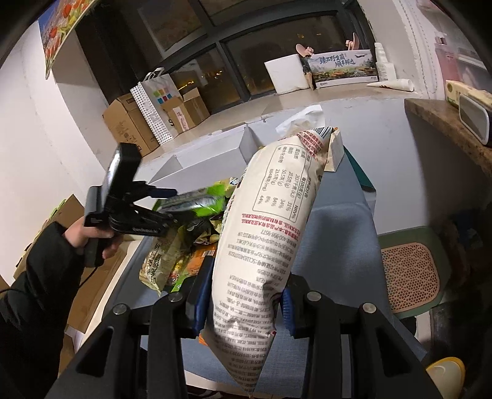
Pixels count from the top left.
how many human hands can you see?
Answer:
There is one human hand in view.
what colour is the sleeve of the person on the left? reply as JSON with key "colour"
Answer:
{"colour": "black"}
Next: the green packet at pixel x=197, y=204 or the large cream-white snack bag at pixel x=264, y=233, which is closer to the camera?
Answer:
large cream-white snack bag
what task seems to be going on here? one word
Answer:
Grasping
Determine the physical width of the large cream-white snack bag at pixel x=264, y=233. Report lengths in cm. Just the number.
Answer:
3.8
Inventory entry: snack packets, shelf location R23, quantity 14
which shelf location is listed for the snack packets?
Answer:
The snack packets are listed at shelf location R23.
